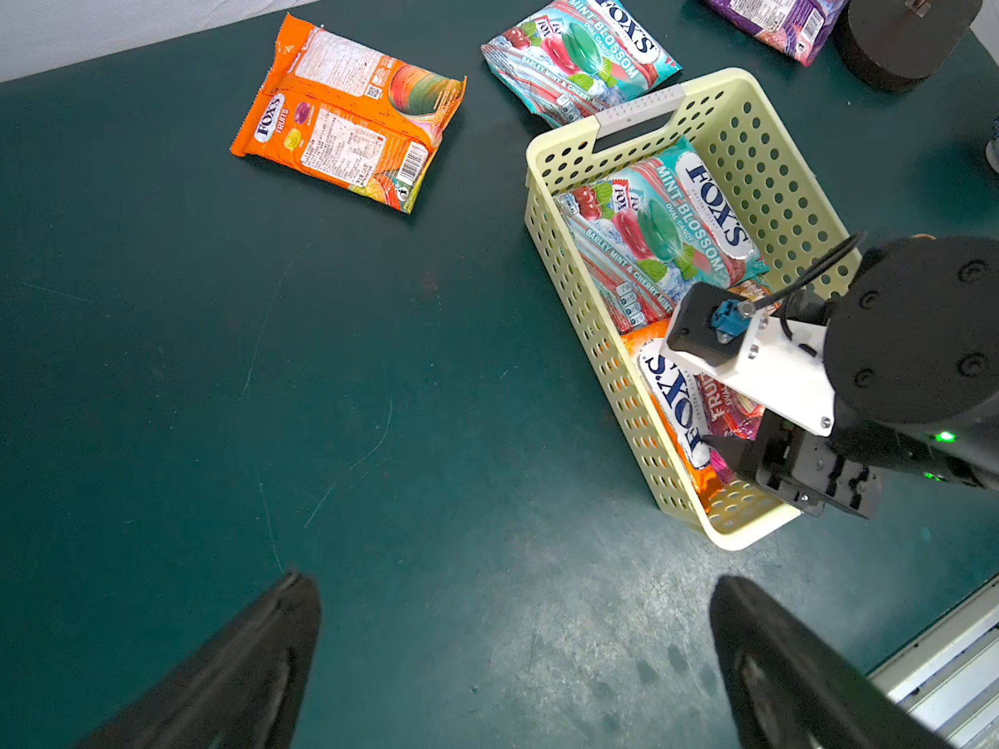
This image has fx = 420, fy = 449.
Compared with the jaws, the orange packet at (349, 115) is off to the left.
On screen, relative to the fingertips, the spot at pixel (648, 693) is lower.
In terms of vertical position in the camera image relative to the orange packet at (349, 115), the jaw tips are further down.
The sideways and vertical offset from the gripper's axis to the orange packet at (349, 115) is 141mm left and 102mm up.
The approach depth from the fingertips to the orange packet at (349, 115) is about 346mm.
